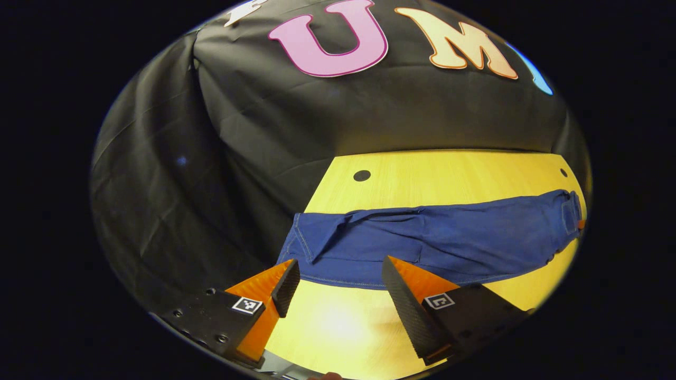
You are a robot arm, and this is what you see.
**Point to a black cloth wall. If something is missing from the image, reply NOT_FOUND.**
(211, 158)

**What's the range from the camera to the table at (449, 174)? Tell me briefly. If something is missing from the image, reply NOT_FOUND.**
35.2 centimeters or so.

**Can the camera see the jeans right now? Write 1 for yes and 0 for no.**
1

